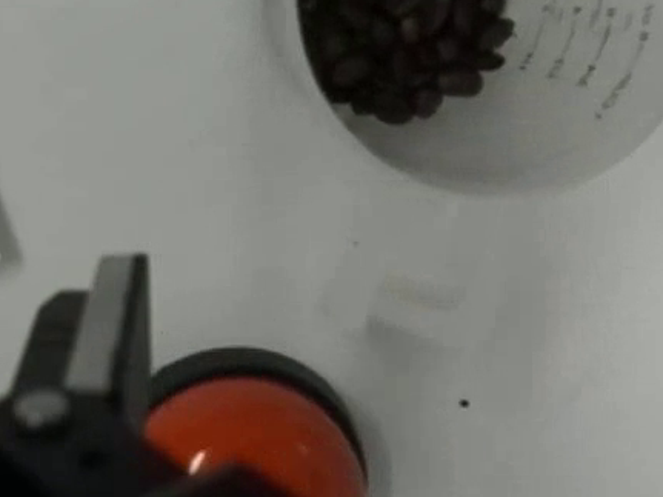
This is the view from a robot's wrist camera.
Pixel (614,428) vs pixel (314,99): how much deeper into the scene is the first?
~6.4 centimetres
Compare pixel (300,300) with pixel (85,323): which one is closer to the camera?
Pixel (85,323)
How much distance separates the camera from pixel (22,19)?
~28.0 centimetres
Let me know the depth of pixel (260,93).
~29.8 centimetres
I want to know how far pixel (439,240) is from the camera.
~32.0 centimetres
